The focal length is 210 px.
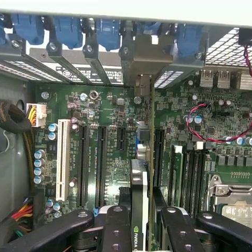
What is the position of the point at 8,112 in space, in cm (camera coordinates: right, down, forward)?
(-9.5, -1.1, 16.8)

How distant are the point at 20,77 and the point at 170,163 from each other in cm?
17.4

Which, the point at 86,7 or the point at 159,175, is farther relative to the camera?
the point at 159,175

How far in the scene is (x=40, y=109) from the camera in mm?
210

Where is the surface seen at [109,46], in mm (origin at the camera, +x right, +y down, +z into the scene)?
(-9, -42, 110)

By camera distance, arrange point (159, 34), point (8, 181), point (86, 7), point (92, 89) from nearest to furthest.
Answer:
point (86, 7) → point (159, 34) → point (8, 181) → point (92, 89)

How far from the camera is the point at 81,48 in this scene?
116mm

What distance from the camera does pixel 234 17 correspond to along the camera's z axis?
7.4cm

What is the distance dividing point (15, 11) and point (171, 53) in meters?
0.07

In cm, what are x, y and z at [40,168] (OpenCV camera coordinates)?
(-9.2, 4.6, 22.4)

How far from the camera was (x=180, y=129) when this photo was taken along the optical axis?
22.5 cm

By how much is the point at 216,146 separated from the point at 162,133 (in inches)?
2.46

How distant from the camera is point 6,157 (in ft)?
0.62

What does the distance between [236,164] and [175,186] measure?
0.237 feet

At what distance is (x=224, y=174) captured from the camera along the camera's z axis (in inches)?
8.96

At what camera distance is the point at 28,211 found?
20.4 centimetres

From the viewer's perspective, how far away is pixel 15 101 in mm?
202

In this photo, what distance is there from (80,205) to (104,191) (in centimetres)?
3.0

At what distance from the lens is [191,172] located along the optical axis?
22.7 cm

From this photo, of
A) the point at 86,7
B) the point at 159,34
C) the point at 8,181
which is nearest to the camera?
the point at 86,7

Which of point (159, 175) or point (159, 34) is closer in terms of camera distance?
point (159, 34)
